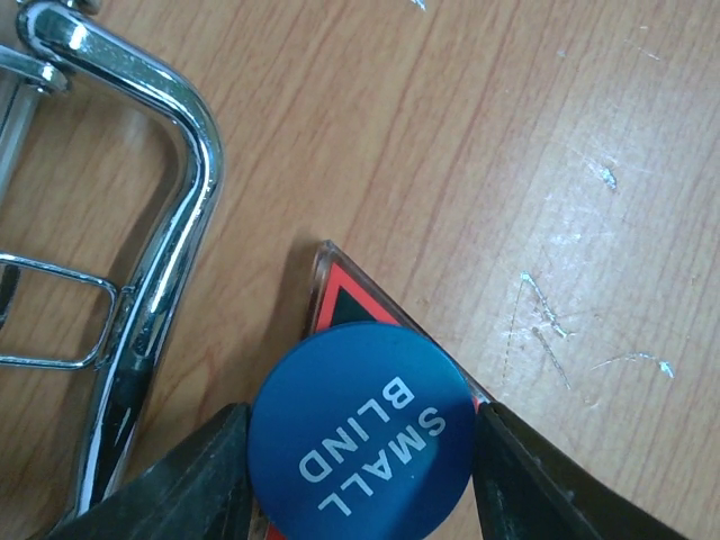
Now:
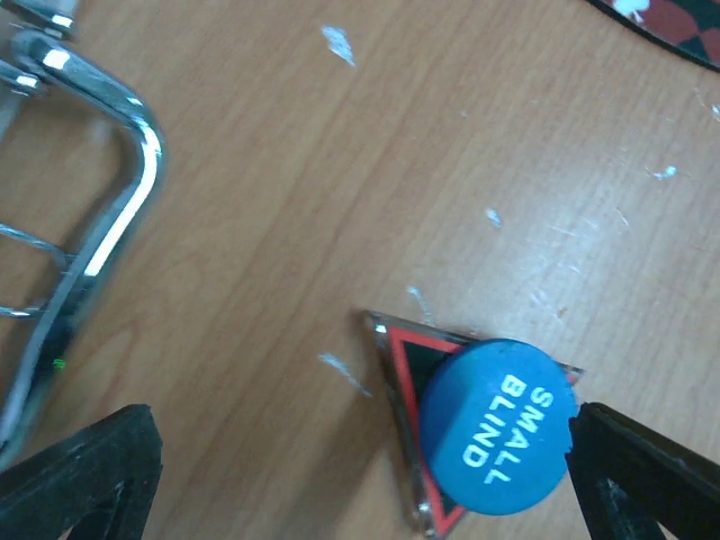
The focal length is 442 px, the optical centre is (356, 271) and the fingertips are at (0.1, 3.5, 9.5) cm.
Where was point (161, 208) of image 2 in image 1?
[220, 215]
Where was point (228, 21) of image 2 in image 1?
out of view
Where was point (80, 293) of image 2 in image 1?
[140, 331]
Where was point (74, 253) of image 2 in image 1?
[127, 284]
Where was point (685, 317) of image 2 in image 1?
out of view
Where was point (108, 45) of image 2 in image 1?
[130, 13]
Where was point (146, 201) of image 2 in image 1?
[202, 209]
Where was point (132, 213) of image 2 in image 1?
[187, 225]
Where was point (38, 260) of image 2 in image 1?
[88, 298]
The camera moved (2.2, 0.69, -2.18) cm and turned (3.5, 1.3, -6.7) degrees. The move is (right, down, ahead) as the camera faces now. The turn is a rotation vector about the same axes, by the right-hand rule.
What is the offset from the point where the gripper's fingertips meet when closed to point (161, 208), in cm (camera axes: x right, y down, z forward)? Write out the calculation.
In image 1: (220, 215)
Lens distortion: small
Corrected for the turn = (220, 215) rotated by (-3.5, -1.3, 6.7) degrees = (216, 226)
Disparity in x = 216 - 161 = 55 px
Pixels from centre = 216 - 356 = -140 px
Depth = (focal length · move right - pixels from centre · move ahead) / disparity = (442 · 2.2 - (-140) · (-2.18)) / 55 = (972.4 - 305.2) / 55 = 667.2 / 55 = 12.1 cm
Right of the camera = (x - centre x) · depth / focal length = (161 - 356) · 12.1 / 442 = -5.3 cm
Down from the camera = (y - centre y) · depth / focal length = (208 - 271) · 12.1 / 442 = -1.7 cm
Offset = (right, down, depth) - fingertips = (-5.3, -1.7, 12.1) - (0.1, 3.5, 9.5) = (-5.4, -5.2, 2.6) cm
If I closed now, would that point be between the fingertips? no
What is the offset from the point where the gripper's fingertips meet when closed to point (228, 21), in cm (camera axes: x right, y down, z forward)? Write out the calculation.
In image 1: out of view, so can't triangulate
Estimated depth ≈ 12.5 cm
Right of the camera = (x - centre x) · depth / focal length = (228 - 356) · 12.5 / 442 = -3.6 cm
Down from the camera = (y - centre y) · depth / focal length = (21 - 271) · 12.5 / 442 = -7.1 cm
Offset = (right, down, depth) - fingertips = (-3.6, -7.1, 12.5) - (0.1, 3.5, 9.5) = (-3.7, -10.6, 3.0) cm
If I closed now, would that point be between the fingertips? no
